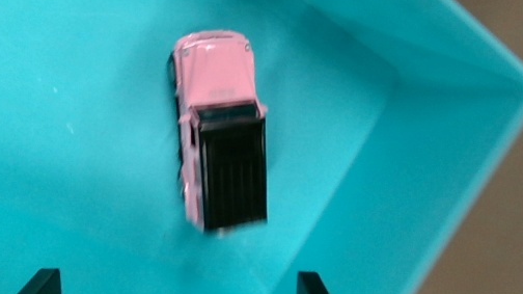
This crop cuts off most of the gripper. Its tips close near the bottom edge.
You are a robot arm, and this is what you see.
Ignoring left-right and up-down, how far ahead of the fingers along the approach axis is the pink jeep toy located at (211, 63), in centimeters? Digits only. 8.9
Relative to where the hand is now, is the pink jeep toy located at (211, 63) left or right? right
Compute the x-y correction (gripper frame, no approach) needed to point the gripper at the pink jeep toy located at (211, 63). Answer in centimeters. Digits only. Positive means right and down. [1.2, -9.2]
